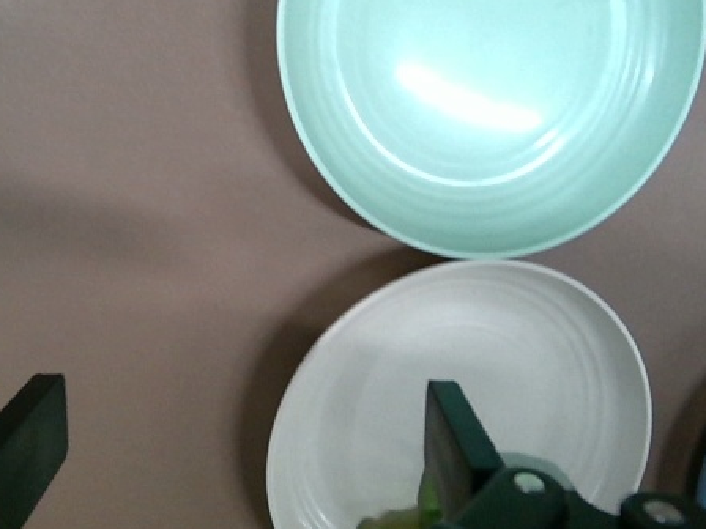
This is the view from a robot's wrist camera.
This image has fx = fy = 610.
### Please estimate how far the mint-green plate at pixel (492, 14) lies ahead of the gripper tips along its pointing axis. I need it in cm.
Approx. 13cm.

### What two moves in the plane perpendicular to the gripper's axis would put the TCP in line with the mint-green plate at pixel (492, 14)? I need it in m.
Right 0.10m, up 0.13m.

